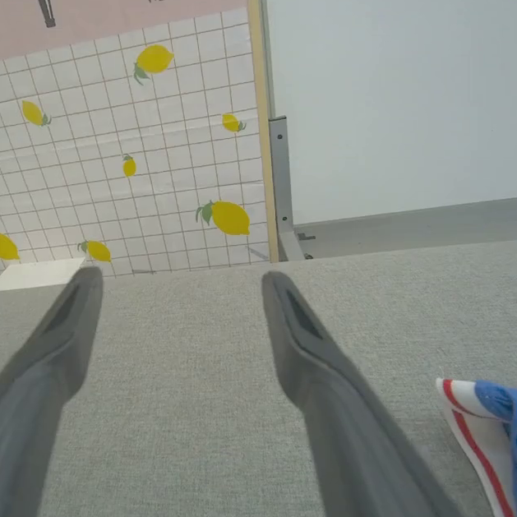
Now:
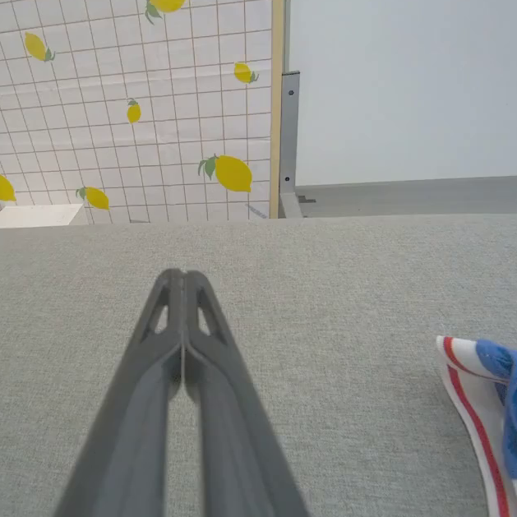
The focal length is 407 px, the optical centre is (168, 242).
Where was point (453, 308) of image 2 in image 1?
[453, 345]
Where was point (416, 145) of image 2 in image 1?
[408, 176]
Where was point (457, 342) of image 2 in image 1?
[456, 384]
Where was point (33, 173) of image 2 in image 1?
[35, 230]
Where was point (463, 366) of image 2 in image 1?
[465, 409]
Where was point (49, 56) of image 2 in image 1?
[46, 120]
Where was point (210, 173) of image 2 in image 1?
[208, 218]
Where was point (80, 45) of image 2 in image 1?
[74, 108]
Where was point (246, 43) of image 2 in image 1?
[231, 95]
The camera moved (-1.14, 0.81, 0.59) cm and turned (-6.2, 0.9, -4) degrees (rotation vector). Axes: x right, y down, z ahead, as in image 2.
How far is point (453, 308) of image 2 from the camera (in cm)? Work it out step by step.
Same point in image 1: (453, 345)
Lens distortion: small
Corrected for the turn = (453, 345) rotated by (6.2, -0.9, 4) degrees = (431, 317)
Shift in x = 431 - 453 = -22 px
Pixels from centre = 431 - 168 = 263 px
Depth = (focal length * move right - pixels from centre * move ahead) / shift = (407 * (-1.14) - 263 * 0.59) / (-22) = (-463.98 - 155.17) / (-22) = -619.15 / (-22) = 28.1 cm
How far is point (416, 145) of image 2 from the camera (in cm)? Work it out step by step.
Same point in image 1: (408, 176)
Lens distortion: small
Corrected for the turn = (408, 176) rotated by (6.2, -0.9, 4) degrees = (410, 148)
Shift in x = 410 - 416 = -6 px, too small to triangulate
Depth: about 99.4 cm
